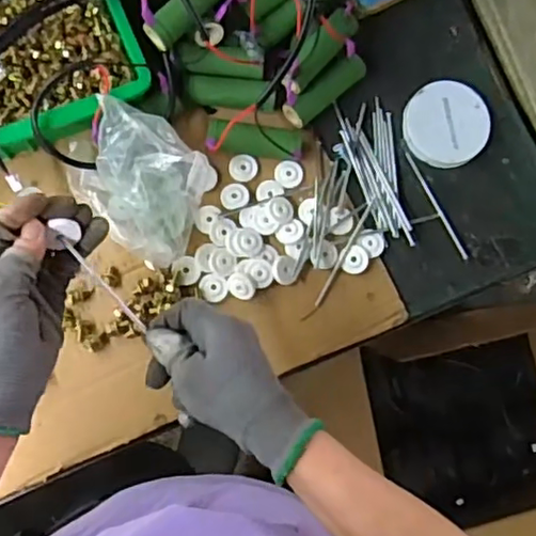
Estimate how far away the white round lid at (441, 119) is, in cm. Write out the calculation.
Endpoints: (401, 127), (491, 126)
Actual size: about 9.1 cm
Apparent size = sqrt((491 - 401)^2 + (127 - 126)^2) = 90 px
Focal length: about 640 px
Depth = focal length * actual size / apparent size = 640 * 9.1 / 90 = 64.7 cm
